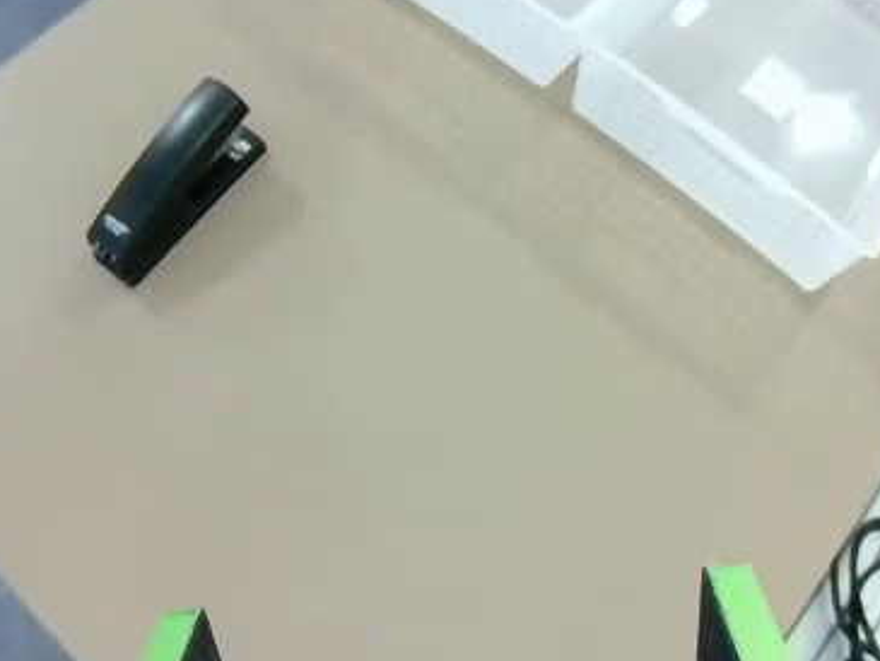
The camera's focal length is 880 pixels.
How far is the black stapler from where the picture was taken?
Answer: Roughly 0.459 m.
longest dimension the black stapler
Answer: Roughly 0.117 m.
